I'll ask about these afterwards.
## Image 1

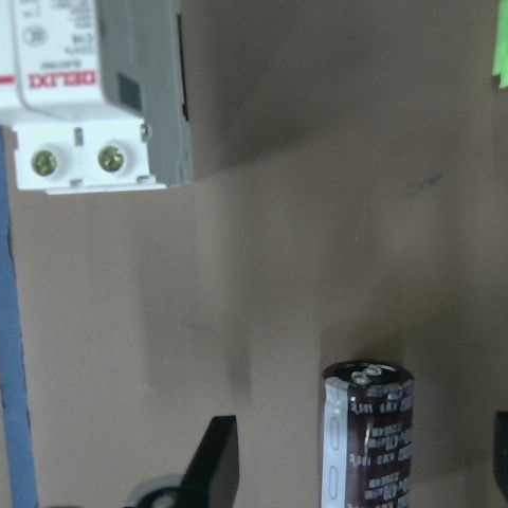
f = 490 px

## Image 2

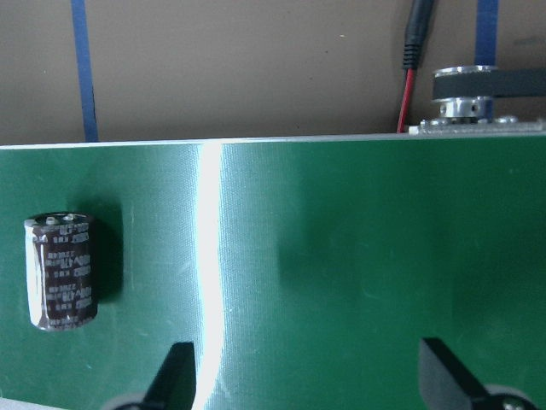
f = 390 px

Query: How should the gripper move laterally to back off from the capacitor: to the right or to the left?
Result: right
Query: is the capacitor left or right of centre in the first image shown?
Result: right
